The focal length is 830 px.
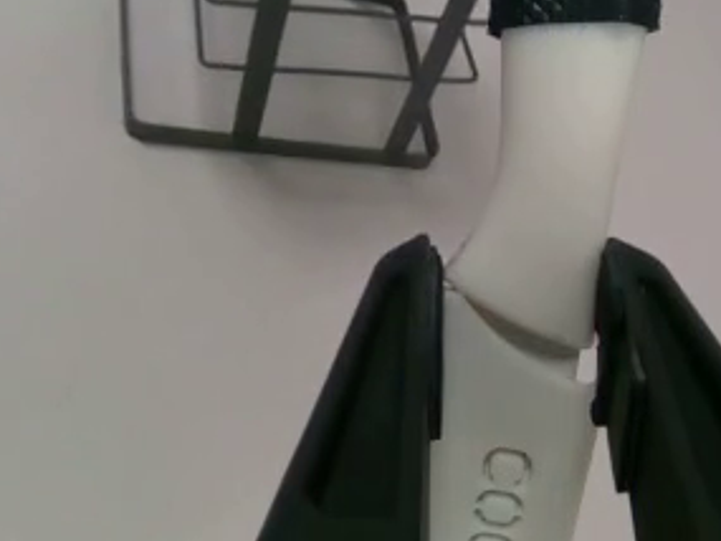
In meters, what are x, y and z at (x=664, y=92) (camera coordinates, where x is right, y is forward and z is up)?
(0.176, 0.459, 0.103)

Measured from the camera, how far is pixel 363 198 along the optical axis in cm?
36.8

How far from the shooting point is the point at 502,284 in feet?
0.366

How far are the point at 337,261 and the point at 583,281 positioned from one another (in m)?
0.241

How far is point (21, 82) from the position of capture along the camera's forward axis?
0.354m

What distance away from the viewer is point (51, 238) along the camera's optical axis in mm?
324

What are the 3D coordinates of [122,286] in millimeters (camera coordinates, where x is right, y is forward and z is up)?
(-88, 322, -7)

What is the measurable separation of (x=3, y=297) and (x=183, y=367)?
0.067m

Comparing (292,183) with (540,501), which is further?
(292,183)

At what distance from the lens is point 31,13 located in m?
0.372

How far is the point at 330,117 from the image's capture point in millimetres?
383

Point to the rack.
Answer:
(302,11)

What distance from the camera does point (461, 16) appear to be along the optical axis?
324 mm

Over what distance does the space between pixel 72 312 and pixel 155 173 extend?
0.069 metres

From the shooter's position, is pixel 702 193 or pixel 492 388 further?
pixel 702 193

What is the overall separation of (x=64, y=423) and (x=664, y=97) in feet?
1.159

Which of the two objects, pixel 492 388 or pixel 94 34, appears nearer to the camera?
pixel 492 388

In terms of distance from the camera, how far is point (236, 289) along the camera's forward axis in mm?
332
